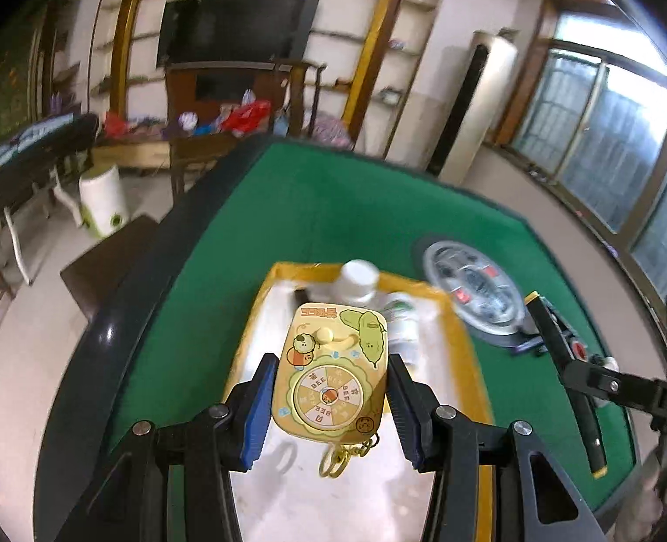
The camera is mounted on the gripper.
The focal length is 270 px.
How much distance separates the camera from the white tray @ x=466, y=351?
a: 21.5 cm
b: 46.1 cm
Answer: a
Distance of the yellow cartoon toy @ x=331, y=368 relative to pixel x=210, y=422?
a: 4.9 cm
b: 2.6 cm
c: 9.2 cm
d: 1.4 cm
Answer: a
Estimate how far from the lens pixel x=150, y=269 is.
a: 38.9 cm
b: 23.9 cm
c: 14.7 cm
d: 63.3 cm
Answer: b
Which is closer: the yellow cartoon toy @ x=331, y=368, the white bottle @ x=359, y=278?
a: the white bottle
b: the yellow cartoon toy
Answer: b
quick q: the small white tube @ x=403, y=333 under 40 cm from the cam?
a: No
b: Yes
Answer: b
